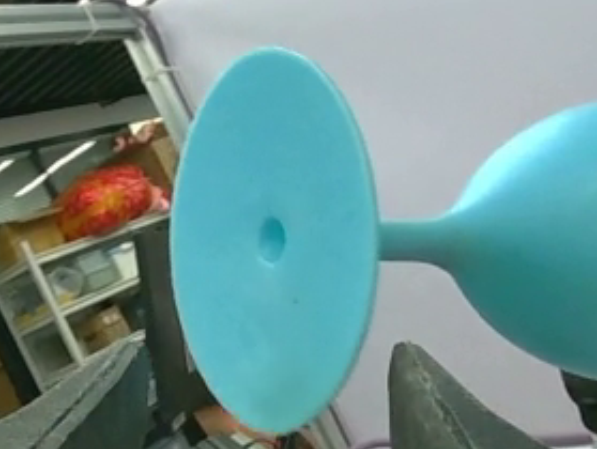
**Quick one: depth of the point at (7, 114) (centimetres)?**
464.3 cm.

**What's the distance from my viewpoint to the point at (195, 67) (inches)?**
36.7 in.

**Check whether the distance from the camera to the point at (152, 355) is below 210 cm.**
Yes.

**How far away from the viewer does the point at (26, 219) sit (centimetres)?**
435.9 cm.

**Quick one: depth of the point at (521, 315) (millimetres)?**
200 mm.

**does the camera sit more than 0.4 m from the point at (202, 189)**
No.

